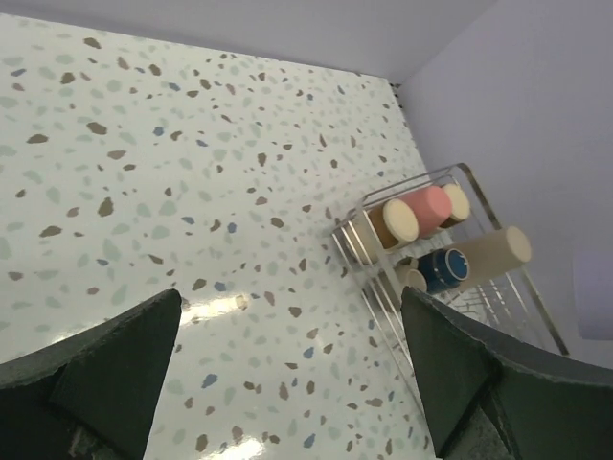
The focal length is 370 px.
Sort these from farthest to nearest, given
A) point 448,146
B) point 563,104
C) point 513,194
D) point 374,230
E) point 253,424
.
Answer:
point 448,146
point 513,194
point 563,104
point 374,230
point 253,424

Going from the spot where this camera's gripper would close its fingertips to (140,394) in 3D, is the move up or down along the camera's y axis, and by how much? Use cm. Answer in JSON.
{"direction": "down", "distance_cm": 2.4}

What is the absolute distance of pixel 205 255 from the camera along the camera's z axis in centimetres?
46.0

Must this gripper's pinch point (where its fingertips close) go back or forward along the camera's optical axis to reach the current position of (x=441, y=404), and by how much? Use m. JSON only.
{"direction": "back", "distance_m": 0.041}

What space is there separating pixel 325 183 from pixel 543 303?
1.440 ft

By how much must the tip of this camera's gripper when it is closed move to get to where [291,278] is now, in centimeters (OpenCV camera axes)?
(-2.1, 3.8, 36.8)

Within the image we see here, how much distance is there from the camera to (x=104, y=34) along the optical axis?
0.489m

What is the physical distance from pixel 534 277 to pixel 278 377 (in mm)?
535

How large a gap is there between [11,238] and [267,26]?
1.520ft

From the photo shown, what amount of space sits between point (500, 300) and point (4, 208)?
791 mm

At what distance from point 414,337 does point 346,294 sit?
1.414 feet

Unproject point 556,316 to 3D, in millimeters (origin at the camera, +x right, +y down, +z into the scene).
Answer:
(450, 155, 683)

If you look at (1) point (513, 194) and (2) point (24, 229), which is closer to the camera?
(2) point (24, 229)

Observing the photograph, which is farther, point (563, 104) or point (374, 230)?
point (563, 104)

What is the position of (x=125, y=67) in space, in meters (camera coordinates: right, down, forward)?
(-0.247, -0.218, 0.488)

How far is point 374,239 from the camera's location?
478mm

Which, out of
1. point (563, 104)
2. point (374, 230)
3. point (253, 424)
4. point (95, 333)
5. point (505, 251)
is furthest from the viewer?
point (563, 104)

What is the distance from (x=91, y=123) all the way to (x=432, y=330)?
470mm

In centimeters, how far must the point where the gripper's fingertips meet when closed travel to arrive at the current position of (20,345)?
32.4

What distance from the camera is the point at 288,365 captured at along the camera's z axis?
0.468m

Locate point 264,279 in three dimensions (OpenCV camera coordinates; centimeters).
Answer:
(-6.3, 6.1, 49.3)

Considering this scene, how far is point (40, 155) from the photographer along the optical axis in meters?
0.396

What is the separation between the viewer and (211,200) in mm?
490

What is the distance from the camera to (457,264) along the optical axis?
556 millimetres

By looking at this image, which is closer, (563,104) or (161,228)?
(161,228)

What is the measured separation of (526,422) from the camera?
0.066m

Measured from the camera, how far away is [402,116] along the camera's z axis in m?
0.822
